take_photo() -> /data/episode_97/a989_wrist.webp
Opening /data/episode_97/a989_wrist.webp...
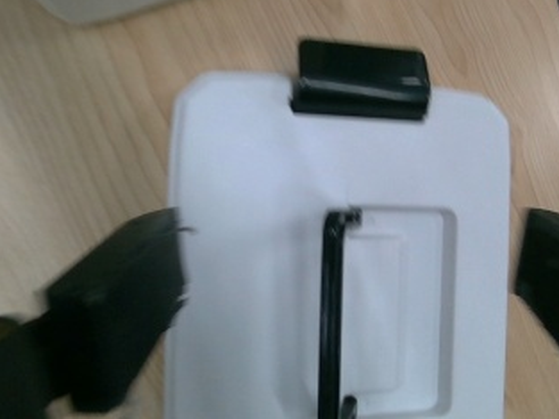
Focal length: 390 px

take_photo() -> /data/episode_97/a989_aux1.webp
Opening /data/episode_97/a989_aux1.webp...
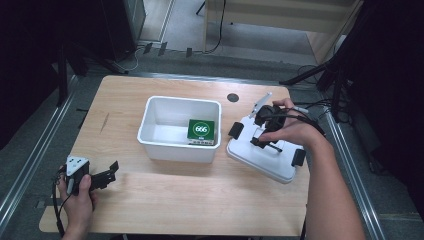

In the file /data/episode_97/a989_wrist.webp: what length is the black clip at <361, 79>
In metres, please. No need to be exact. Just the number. 0.06
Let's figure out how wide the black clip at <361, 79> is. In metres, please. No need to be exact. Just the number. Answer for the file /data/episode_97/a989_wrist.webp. 0.03
